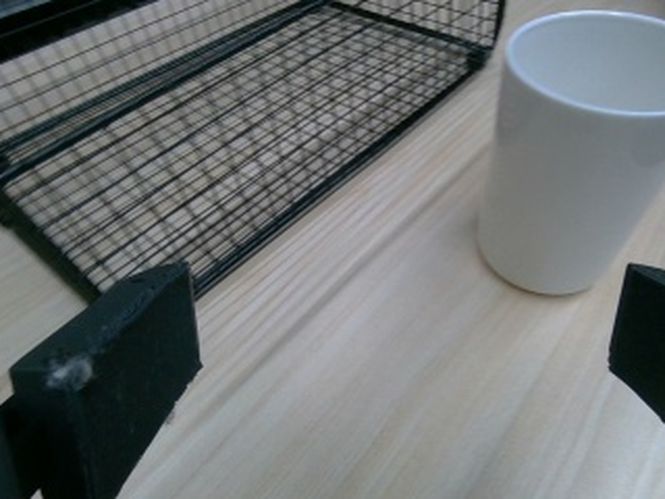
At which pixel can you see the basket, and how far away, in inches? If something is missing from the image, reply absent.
<204, 125>, 12 inches
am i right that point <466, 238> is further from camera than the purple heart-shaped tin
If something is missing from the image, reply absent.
absent
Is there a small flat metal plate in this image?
nope
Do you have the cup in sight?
yep
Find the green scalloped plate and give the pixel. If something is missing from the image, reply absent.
absent
